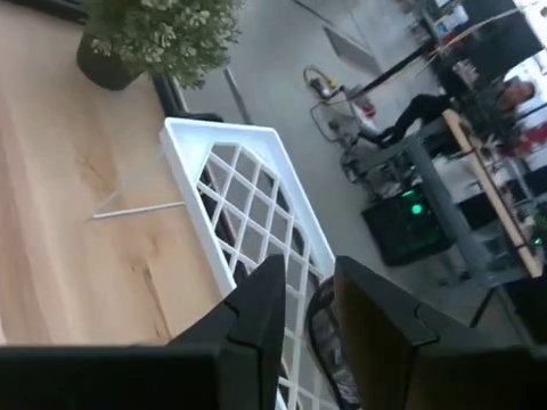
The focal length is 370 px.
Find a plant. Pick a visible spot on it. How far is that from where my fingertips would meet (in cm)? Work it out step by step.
Where the fingertips would meet: pixel (311, 269), depth ~ 10.9 cm
Plant: pixel (169, 35), depth ~ 32.9 cm
Forward = object depth - fingertip depth = 32.9 - 10.9 = 22.0 cm
Right of the fingertips ~ -10.5 cm
Down from the fingertips ~ -17.1 cm
Distance = sqrt(forward**2 + right**2 + down**2) = sqrt(22.0**2 + (-10.5)**2 + (-17.1)**2) = 29.8 cm
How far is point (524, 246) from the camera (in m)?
2.554
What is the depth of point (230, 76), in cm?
235.4
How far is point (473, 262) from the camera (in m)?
2.745
